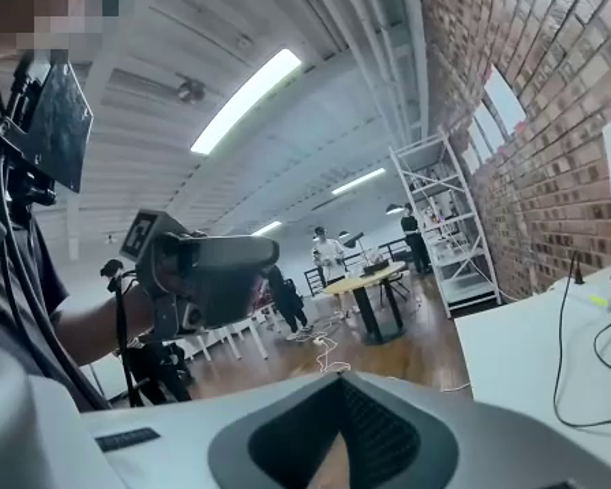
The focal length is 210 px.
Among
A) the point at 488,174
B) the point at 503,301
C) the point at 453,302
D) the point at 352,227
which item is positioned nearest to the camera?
the point at 488,174

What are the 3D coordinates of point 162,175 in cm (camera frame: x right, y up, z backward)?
(-205.1, 100.0, -270.2)

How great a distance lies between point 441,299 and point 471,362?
8.371ft

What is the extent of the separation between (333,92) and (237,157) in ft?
4.70

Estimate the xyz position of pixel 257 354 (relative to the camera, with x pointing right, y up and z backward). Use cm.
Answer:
(-83.7, -176.1, -309.0)

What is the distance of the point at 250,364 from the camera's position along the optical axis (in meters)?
2.78

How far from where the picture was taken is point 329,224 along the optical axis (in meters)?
4.74

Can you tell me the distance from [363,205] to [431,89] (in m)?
2.96

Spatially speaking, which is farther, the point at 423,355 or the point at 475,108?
the point at 423,355

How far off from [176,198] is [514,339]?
4.09 m

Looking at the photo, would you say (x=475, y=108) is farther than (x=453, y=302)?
No

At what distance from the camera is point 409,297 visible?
298.0 centimetres

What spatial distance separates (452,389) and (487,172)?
1.54 m

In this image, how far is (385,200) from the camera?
4.22 m

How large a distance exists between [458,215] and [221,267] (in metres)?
2.72

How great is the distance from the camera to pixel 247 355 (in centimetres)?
319.3

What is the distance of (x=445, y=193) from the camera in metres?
2.27

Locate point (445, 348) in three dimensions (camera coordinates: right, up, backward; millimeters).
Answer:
(1146, -866, -1326)

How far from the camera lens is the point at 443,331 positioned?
1590mm

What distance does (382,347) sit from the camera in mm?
1852

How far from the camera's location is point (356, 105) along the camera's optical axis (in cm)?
262.8

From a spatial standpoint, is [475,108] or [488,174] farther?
[488,174]

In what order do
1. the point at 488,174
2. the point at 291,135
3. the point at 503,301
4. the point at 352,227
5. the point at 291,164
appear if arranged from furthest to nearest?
1. the point at 352,227
2. the point at 291,164
3. the point at 291,135
4. the point at 503,301
5. the point at 488,174
